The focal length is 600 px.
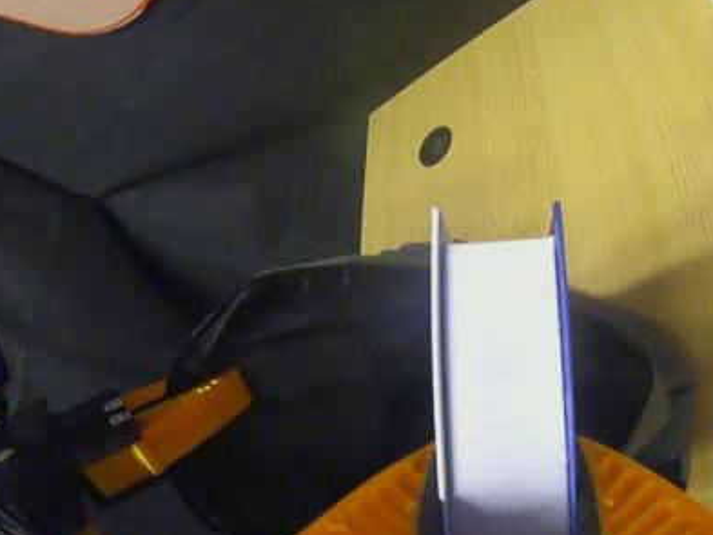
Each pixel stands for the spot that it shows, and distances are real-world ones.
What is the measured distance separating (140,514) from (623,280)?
1128 mm

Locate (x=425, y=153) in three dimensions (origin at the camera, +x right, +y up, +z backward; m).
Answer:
(0.085, 0.163, -0.713)

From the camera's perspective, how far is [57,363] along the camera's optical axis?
2.988 feet

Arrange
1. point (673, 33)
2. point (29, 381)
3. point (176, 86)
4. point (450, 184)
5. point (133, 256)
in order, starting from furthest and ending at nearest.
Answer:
point (133, 256) → point (29, 381) → point (176, 86) → point (450, 184) → point (673, 33)

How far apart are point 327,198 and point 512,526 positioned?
973 mm

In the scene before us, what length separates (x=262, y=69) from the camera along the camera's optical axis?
2.356 ft

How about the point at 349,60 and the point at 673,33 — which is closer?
the point at 673,33

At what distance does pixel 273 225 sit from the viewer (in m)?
1.097

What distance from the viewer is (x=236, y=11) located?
0.605 m

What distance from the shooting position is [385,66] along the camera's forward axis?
0.730 metres

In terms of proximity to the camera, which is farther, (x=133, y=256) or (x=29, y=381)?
(x=133, y=256)

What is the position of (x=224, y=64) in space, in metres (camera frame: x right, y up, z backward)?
(-0.184, 0.291, -0.702)

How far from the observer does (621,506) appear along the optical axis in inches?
4.13

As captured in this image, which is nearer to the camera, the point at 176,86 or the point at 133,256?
the point at 176,86

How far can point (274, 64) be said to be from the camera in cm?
71.0

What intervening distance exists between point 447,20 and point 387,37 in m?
0.079

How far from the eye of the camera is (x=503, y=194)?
1.881 feet

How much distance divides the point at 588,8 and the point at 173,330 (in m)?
0.929

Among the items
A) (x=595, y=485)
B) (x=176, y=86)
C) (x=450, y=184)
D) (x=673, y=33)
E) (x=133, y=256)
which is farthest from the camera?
(x=133, y=256)

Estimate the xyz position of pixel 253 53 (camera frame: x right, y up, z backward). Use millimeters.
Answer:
(-142, 300, -684)

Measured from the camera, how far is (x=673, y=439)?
336mm

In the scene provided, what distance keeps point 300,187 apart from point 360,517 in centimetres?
97.5

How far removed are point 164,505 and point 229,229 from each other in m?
0.695
